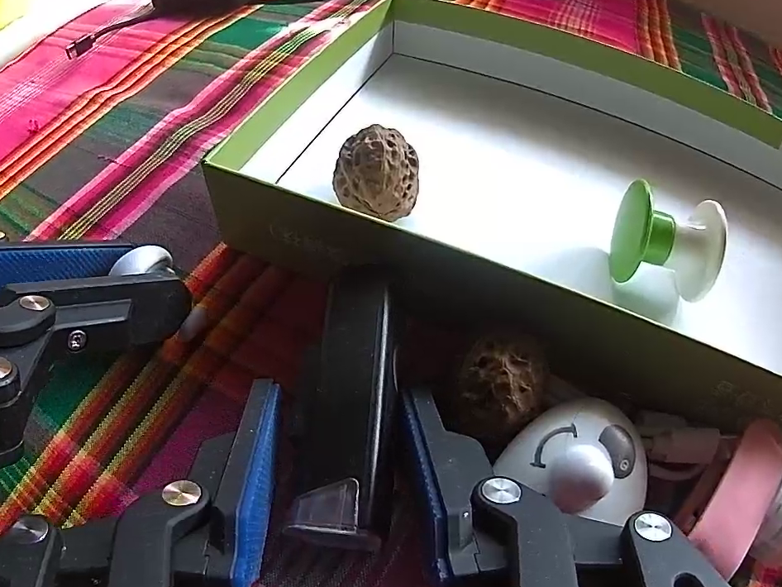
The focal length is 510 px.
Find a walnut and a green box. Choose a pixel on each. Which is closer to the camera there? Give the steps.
Walnut: pixel (376, 177), depth ≈ 14.7 cm
Green box: pixel (536, 114), depth ≈ 20.5 cm
Compare the depths: 14.7 < 20.5
Answer: walnut
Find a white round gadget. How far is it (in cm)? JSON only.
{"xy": [583, 454], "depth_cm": 9.3}
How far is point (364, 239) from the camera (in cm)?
12.7
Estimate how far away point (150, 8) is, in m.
0.312
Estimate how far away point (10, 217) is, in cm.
18.4
